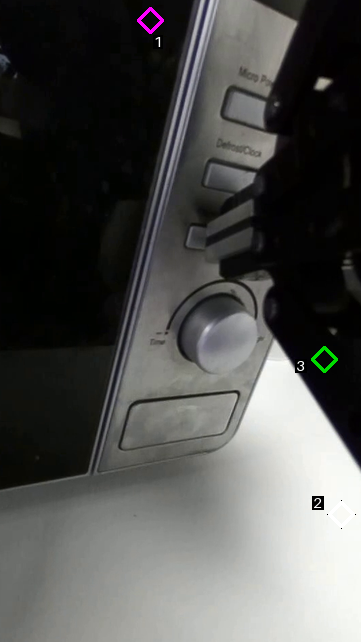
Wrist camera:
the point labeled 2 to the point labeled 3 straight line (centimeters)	17.1
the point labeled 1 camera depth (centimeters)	12.5
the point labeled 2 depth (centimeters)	24.1
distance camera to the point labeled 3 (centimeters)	10.1
